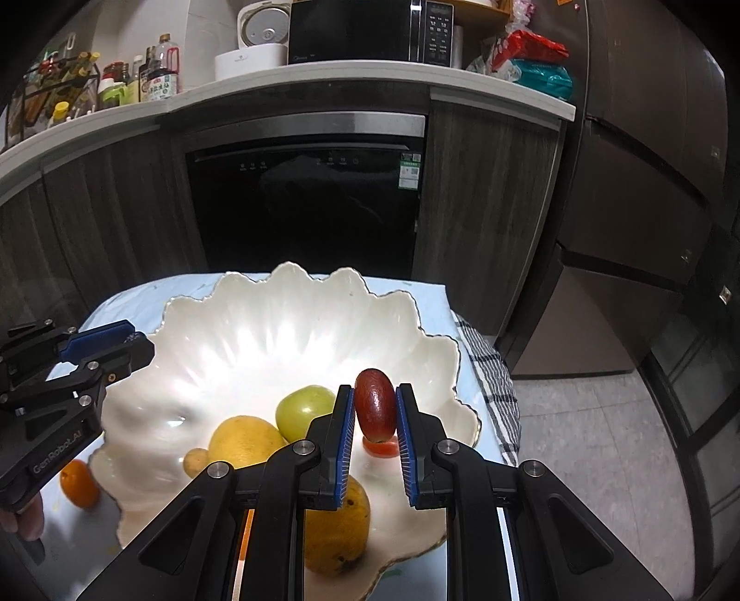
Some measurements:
Depth reading at the spot at pixel column 422, row 255?
70.6 cm
Distance to the spot at pixel column 566, row 310 exceeds distance to the spot at pixel column 182, row 312 by how much?
41.3 cm
The spot at pixel column 584, row 490 is it farther from camera than the spot at pixel column 279, row 413? (Y/N)
Y
From this vantage point, how far off is the spot at pixel column 280, row 408?
17.7 cm
How much distance separates the camera from the spot at pixel column 313, row 185?
59.5 cm
Please compute the straight-line distance between the spot at pixel column 182, row 312 and the spot at pixel column 313, row 185.
47.4 cm
What is the Euclidean distance between the spot at pixel column 422, row 255 and the spot at pixel column 584, row 490?
83.0 cm
